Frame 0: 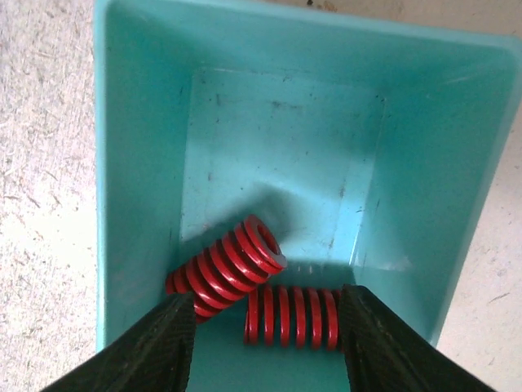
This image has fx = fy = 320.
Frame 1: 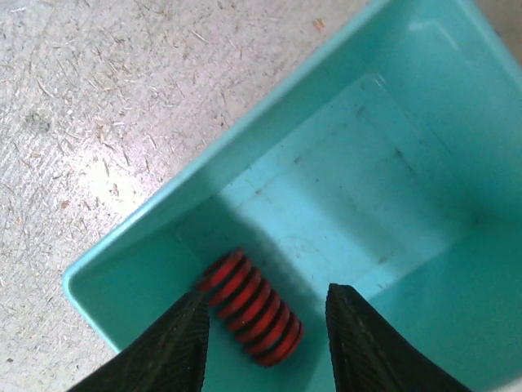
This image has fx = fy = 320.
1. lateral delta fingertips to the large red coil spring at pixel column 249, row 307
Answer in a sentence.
The lateral offset of the large red coil spring at pixel column 249, row 307 from the gripper fingertips is 0.005 m to the left.
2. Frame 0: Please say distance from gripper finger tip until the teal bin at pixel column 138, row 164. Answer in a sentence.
The distance separating the teal bin at pixel column 138, row 164 from the fingertips is 0.060 m.
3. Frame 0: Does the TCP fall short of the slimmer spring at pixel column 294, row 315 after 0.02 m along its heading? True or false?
True.
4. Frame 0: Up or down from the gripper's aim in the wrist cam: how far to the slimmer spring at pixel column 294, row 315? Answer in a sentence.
From the hand camera's perspective, the slimmer spring at pixel column 294, row 315 is offset from the gripper centerline by 0.046 m down.
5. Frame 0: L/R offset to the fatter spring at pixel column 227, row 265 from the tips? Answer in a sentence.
The lateral offset of the fatter spring at pixel column 227, row 265 from the gripper fingertips is 0.015 m to the left.
